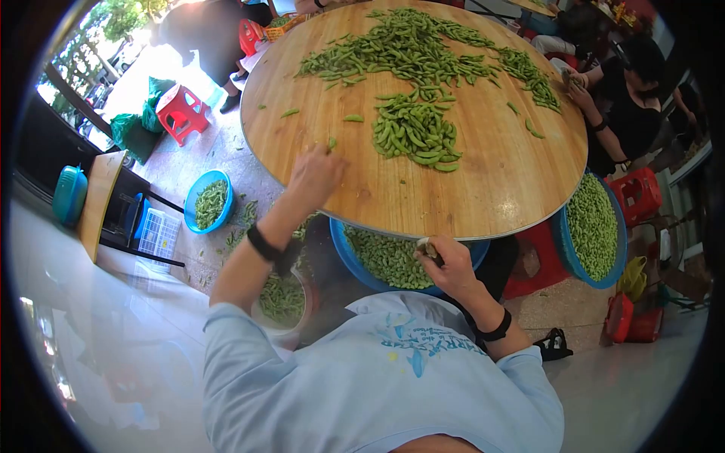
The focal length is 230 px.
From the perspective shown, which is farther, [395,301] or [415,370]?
[395,301]

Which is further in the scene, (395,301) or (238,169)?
(238,169)

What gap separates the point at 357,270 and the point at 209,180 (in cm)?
140.4

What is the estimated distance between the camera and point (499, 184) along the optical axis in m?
0.417

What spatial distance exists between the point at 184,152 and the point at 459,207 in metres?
2.151

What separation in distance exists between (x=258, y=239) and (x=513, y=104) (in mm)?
672

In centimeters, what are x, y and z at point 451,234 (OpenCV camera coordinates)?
(15.3, 2.9, 39.7)

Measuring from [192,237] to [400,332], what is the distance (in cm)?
159.8

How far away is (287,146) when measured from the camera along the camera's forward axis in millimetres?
484

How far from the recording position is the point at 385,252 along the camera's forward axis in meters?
0.582

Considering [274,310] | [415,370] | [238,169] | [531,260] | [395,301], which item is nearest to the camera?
[415,370]

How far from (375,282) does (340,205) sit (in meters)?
0.222

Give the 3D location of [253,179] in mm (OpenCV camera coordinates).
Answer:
(-728, -249, 1354)

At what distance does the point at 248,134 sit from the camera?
0.511m

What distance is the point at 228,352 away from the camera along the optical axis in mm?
200

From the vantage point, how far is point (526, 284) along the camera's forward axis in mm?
872

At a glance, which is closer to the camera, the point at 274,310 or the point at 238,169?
the point at 274,310

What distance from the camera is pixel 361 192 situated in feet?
1.430

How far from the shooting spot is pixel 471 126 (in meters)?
0.462

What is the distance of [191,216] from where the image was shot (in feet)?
3.845

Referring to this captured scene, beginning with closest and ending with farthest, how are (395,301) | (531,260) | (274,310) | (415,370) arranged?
1. (415,370)
2. (395,301)
3. (274,310)
4. (531,260)

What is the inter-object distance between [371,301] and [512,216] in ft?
1.076

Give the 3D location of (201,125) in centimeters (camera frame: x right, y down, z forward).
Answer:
(-144.1, -81.4, 153.1)
